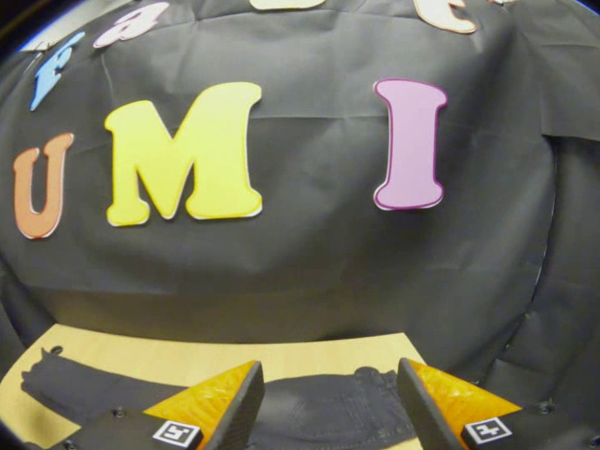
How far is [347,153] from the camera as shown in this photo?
42.6cm

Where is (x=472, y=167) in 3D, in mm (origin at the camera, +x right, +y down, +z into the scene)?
(345, -146, 461)

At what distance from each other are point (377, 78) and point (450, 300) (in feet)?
1.796

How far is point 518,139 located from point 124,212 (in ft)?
2.865

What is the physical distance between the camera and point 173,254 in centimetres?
46.1

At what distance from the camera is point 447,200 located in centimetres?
46.9

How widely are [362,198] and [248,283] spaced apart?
0.868 feet

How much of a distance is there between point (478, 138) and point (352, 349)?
1.841 feet

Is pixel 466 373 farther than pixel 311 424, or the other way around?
pixel 466 373

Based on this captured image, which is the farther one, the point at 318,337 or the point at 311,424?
the point at 318,337

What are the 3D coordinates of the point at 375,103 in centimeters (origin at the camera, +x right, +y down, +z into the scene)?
(12.7, -25.1, 42.6)

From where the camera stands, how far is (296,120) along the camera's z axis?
421 millimetres

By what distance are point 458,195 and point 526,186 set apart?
22.4 cm

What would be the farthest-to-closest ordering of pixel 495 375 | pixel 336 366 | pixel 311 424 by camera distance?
1. pixel 495 375
2. pixel 336 366
3. pixel 311 424

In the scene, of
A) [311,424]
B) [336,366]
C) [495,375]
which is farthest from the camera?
[495,375]

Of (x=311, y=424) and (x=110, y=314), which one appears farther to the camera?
(x=110, y=314)

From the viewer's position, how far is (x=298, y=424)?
0.272 m

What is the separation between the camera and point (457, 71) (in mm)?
425

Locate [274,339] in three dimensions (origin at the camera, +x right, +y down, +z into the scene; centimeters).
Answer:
(-5.9, 27.2, 52.1)

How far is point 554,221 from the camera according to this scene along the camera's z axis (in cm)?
47.0

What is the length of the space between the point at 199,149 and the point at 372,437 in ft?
1.832

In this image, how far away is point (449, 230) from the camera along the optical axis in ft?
1.577

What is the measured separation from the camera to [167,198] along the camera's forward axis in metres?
0.442
